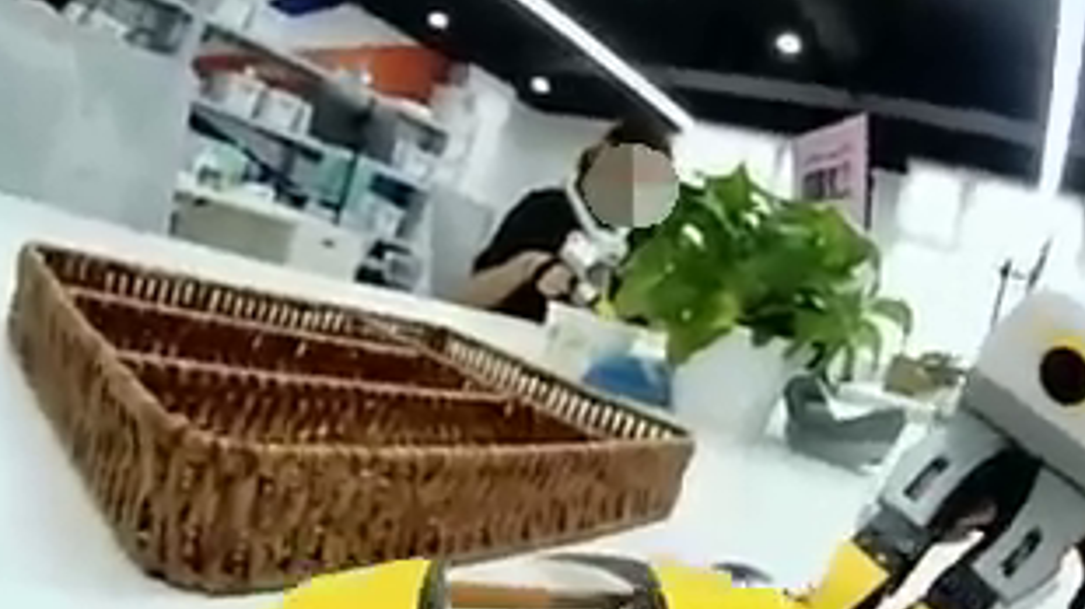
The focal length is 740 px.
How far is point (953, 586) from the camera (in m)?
0.189
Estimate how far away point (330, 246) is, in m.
3.056
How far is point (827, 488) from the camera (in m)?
0.632
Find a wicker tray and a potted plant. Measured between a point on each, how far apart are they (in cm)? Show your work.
Wicker tray: at (292, 393), depth ≈ 30.3 cm
Potted plant: at (761, 281), depth ≈ 80.6 cm
Offset in the image plane ≈ 35.3 cm
Depth offset = 80.6 - 30.3 = 50.3 cm
Straight-line distance = √(offset in the image plane² + depth offset²) = √(35.3² + 50.3²) = 61.5 cm
